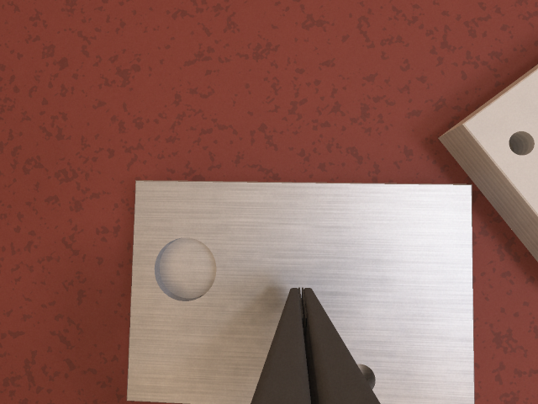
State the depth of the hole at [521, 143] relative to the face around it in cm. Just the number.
1.4
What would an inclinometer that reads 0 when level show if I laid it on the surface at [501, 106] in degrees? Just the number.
0
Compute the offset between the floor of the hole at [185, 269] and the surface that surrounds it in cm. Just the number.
0.6
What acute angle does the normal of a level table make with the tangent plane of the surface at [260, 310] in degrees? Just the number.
90
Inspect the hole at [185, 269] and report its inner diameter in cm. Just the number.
2.9
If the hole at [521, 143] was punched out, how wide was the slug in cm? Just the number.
1.0
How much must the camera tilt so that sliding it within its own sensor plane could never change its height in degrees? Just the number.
5
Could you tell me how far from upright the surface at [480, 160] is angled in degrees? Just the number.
0
